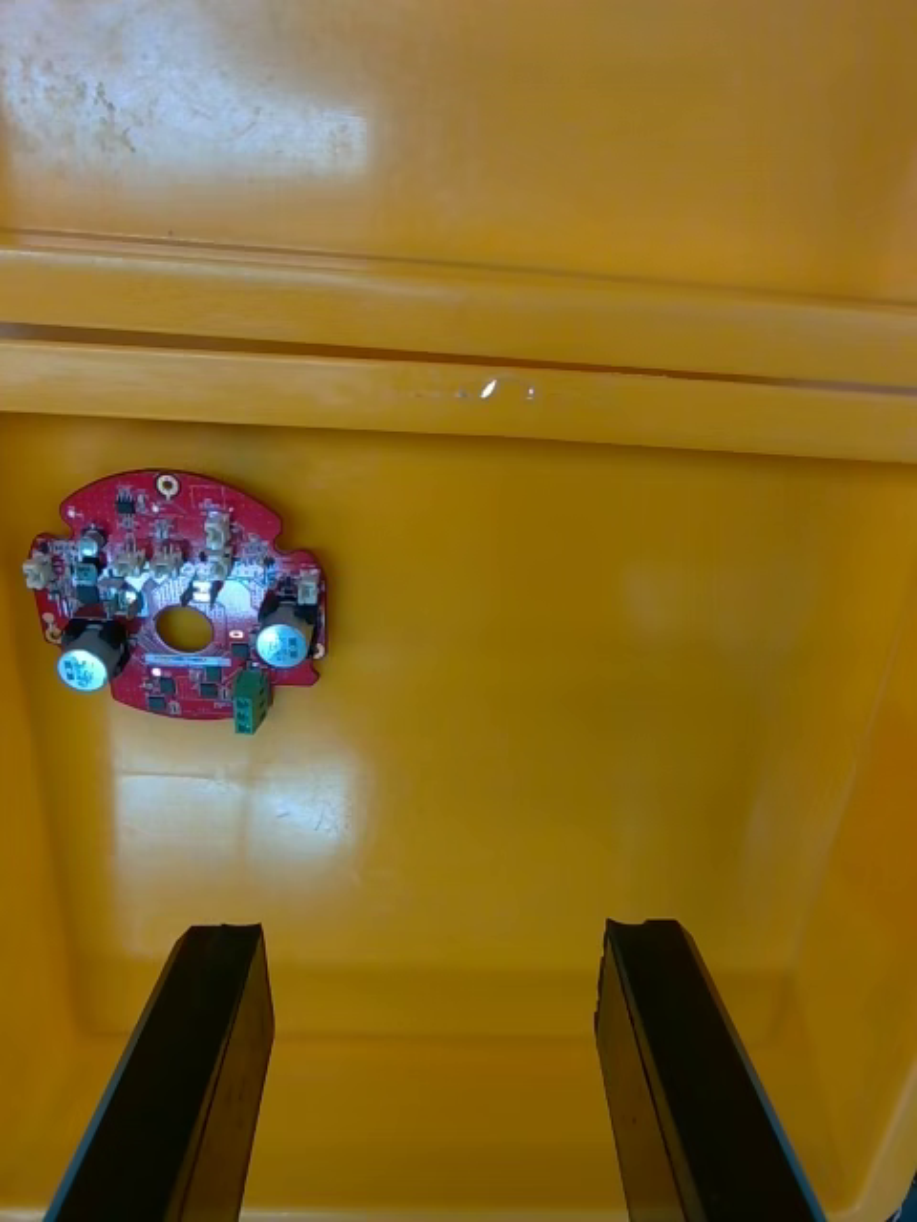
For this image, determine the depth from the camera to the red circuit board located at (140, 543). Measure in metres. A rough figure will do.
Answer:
0.22 m
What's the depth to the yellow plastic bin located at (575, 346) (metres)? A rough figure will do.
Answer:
0.16 m
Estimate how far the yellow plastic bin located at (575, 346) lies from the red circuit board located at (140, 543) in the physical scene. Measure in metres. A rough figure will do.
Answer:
0.14 m
